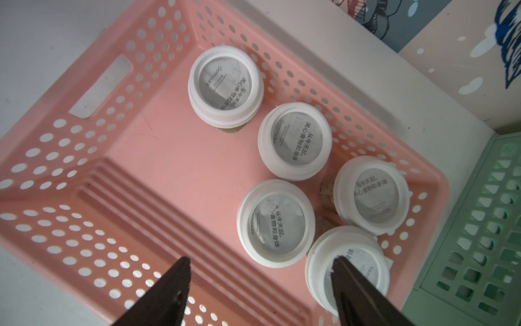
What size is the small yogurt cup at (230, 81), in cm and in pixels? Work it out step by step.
True size ≈ 7.2 cm
Edge pixels: (197, 115), (252, 60)
Size in pixels = √((252 - 197)² + (115 - 60)²) = 78 px
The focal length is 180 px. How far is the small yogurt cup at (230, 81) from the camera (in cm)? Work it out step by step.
Distance from the camera = focal length × true size / size in pixels = 180 × 7.2 / 78 = 16.6 cm
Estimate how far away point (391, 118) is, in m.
0.276
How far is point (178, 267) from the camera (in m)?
0.085
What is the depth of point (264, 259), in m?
0.150
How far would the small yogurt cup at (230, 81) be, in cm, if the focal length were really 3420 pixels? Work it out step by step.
Distance from the camera = focal length × true size / size in pixels = 3420 × 7.2 / 78 = 315.7 cm
